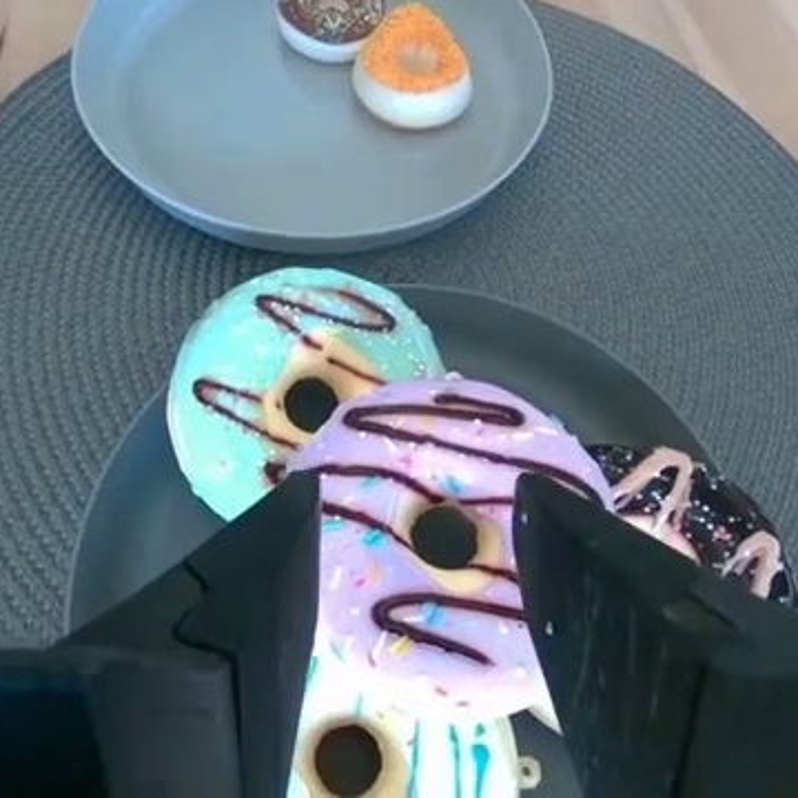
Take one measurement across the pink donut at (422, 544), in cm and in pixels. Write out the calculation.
Actual span ≈ 7.4 cm
Edges: (383, 678), (481, 384)
Span in pixels = √((481 - 383)² + (678 - 384)²) = 310 px
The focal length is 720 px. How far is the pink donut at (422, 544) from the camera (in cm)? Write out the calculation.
Depth = focal length × actual span / span in pixels = 720 × 7.4 / 310 = 17.2 cm
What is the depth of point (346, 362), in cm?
20.8
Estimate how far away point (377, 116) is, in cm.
29.9
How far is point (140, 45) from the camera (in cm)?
30.8
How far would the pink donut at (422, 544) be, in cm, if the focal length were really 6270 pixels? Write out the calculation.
Depth = focal length × actual span / span in pixels = 6270 × 7.4 / 310 = 149.7 cm
